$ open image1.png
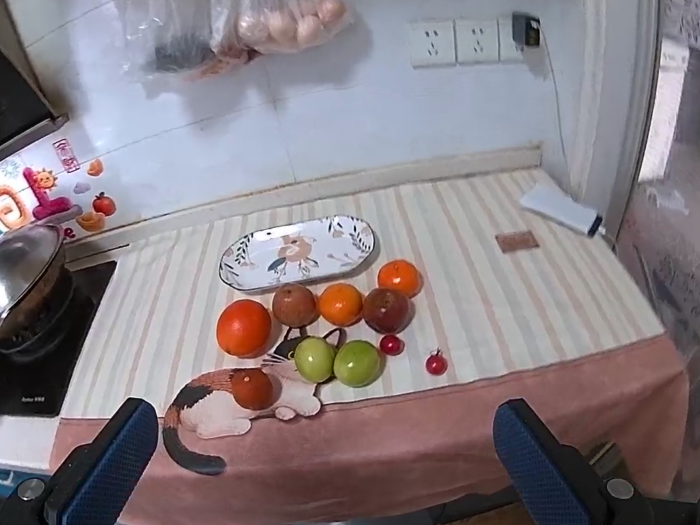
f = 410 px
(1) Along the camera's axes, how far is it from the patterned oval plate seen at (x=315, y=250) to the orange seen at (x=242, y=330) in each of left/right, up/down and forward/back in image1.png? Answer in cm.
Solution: Left: 9.7 centimeters, then down: 12.4 centimeters, then back: 16.7 centimeters
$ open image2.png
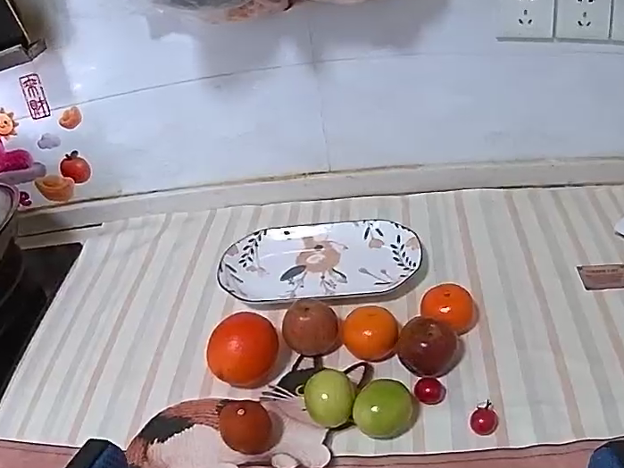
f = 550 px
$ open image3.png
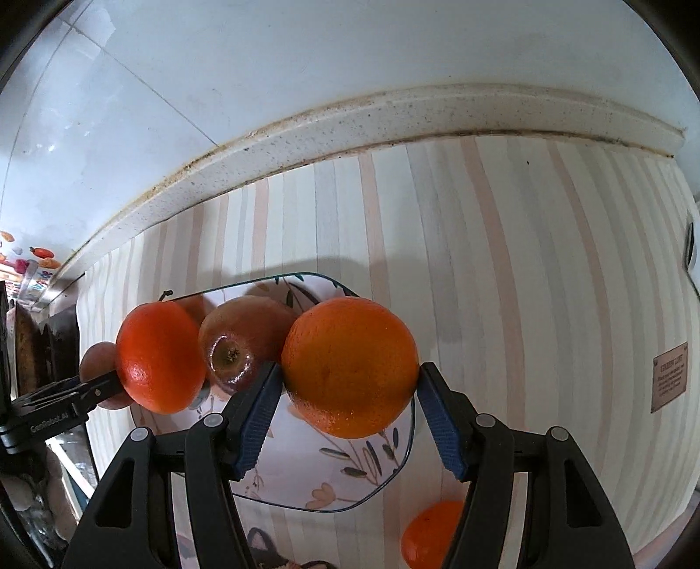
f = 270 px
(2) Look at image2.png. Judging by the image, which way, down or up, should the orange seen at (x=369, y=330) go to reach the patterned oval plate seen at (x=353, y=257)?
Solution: Up
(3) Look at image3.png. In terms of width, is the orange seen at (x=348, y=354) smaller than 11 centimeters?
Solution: Yes
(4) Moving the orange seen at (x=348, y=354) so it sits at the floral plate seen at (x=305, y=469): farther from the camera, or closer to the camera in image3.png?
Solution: Farther
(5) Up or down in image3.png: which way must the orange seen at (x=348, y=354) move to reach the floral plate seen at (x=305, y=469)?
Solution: Down
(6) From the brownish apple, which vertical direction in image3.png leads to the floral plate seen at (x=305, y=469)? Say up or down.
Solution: Down
